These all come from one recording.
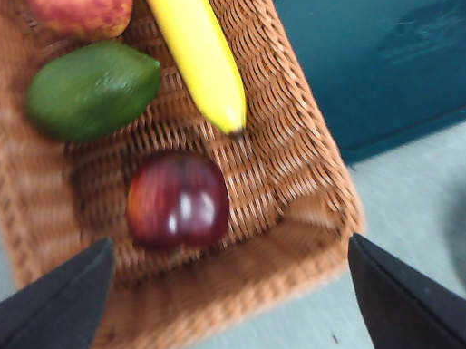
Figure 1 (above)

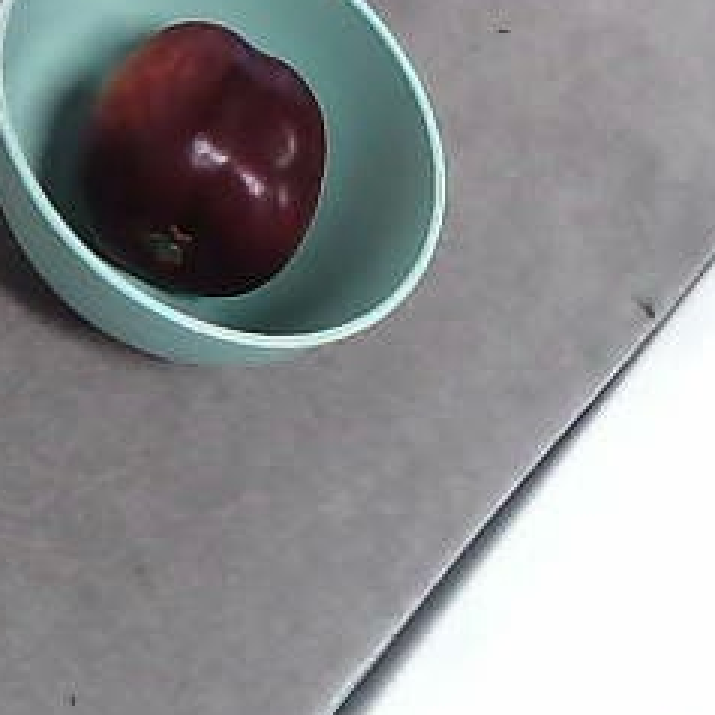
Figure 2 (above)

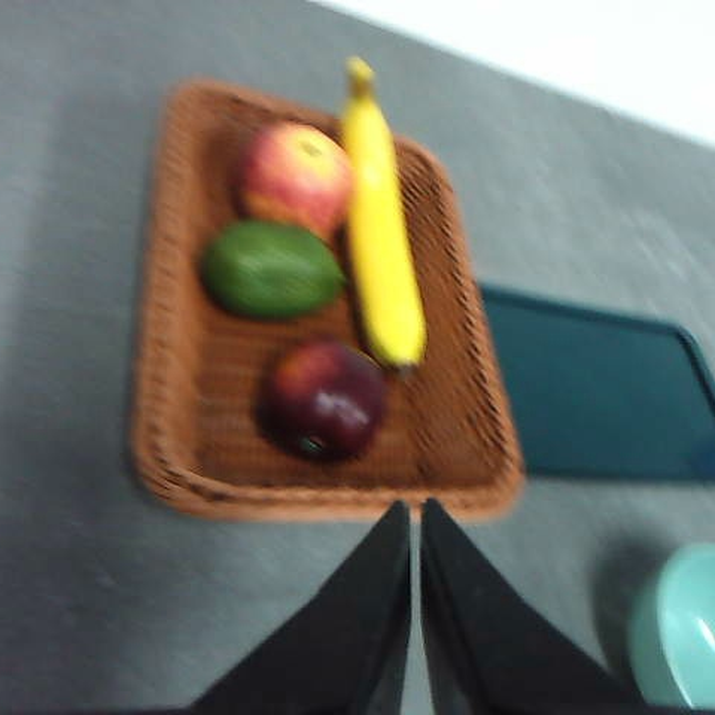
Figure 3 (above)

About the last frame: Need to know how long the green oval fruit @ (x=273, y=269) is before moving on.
About 78 mm

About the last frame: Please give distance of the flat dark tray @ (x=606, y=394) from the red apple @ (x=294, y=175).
About 289 mm

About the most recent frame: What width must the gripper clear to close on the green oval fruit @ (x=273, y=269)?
About 54 mm

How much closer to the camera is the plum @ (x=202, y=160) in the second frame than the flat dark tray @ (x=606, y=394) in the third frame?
193 mm

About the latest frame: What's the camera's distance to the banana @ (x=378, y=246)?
About 424 mm

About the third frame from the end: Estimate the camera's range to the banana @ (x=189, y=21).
About 271 mm

